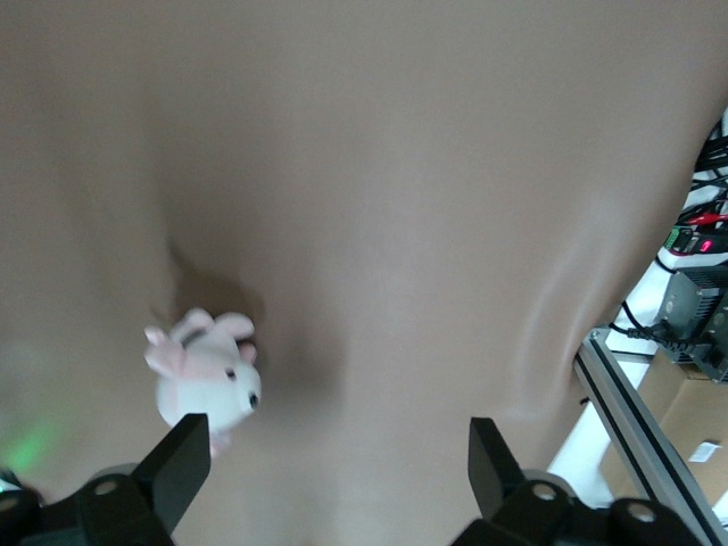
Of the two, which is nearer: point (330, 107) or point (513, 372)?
point (330, 107)

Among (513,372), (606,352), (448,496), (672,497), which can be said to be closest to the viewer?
(672,497)

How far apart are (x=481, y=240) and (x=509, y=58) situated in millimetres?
196

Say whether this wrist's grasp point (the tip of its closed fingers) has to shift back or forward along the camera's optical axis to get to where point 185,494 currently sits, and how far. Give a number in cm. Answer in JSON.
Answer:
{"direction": "back", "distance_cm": 3.5}

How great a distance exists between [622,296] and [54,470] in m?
1.01

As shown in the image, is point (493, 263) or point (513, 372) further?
point (513, 372)

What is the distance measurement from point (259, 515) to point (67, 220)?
667 mm

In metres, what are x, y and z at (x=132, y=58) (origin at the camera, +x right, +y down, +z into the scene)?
(-0.231, -0.216, 0.431)

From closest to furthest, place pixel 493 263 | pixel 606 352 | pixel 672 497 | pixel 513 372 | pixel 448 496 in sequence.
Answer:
pixel 672 497
pixel 493 263
pixel 606 352
pixel 513 372
pixel 448 496

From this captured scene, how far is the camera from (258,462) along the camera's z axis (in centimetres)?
78.2

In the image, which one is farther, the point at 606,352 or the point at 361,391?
the point at 361,391

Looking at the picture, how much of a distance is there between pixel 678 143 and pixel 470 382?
1.288ft

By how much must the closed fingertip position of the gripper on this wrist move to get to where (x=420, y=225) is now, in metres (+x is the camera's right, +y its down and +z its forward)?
(0.072, -0.123, 0.351)

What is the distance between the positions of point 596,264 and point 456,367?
9.18 inches

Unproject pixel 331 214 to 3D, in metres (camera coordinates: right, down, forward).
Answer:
(-0.041, -0.074, 0.513)

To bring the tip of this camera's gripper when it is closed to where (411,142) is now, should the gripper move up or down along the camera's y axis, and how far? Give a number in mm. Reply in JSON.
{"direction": "up", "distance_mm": 204}

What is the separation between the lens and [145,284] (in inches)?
22.80

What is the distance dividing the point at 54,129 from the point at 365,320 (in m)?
0.42

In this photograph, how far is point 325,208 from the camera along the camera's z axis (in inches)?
20.05

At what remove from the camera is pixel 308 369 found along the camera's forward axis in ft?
2.13

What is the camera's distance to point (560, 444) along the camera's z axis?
71.7 centimetres

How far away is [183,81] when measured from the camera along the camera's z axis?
441 millimetres

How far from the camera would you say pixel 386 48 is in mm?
416

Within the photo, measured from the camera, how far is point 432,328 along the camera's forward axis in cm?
59.7

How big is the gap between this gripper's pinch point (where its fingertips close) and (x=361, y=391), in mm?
519

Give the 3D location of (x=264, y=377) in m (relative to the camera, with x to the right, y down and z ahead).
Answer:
(-0.154, 0.149, 0.663)

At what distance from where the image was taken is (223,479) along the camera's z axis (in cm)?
81.5
